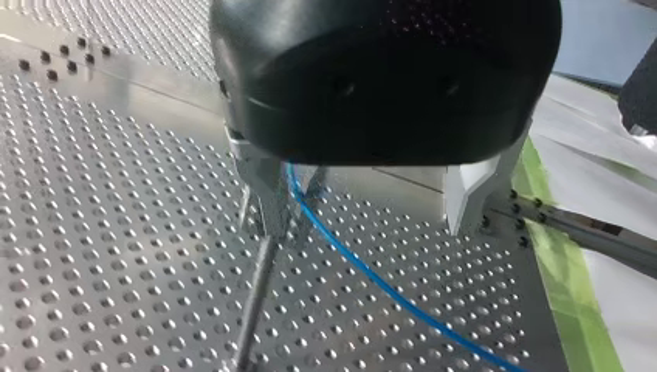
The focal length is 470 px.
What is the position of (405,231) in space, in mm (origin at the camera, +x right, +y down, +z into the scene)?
(65, 28, 431)

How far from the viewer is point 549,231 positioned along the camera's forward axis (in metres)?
0.497

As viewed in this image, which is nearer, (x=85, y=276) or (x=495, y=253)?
(x=85, y=276)

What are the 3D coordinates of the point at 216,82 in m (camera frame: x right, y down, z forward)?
(-0.141, -0.141, 0.564)

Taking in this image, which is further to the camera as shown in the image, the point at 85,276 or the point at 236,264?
the point at 236,264

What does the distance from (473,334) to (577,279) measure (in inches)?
6.01

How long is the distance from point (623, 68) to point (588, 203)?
719 millimetres

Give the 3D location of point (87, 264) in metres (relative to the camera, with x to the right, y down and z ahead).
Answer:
(-0.160, 0.041, 0.307)

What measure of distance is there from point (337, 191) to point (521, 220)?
0.668ft

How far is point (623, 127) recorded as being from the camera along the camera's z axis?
3.215ft

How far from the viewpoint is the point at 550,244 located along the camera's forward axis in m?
0.476

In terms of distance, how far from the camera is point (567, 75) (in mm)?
1102

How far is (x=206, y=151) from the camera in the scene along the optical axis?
0.447m

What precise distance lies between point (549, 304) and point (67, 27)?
613 mm

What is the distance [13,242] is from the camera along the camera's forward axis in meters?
0.304

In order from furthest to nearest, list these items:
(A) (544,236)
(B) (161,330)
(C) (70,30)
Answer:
1. (C) (70,30)
2. (A) (544,236)
3. (B) (161,330)

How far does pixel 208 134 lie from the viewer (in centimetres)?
47.2

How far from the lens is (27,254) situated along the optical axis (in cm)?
30.0

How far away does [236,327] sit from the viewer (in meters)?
0.300

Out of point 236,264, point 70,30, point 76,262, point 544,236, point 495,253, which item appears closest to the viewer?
point 76,262

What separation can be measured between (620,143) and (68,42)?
88.4 cm

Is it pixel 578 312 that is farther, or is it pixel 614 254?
pixel 614 254

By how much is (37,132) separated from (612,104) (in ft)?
3.533
